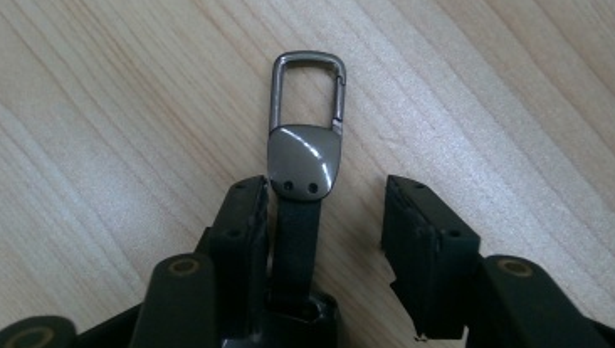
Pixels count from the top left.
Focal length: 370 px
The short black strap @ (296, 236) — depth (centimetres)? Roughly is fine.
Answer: 9
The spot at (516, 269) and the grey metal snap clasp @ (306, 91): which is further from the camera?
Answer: grey metal snap clasp @ (306, 91)
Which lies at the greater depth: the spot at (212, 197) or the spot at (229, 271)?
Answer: spot at (212, 197)
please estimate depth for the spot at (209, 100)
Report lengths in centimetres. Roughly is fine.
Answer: 11
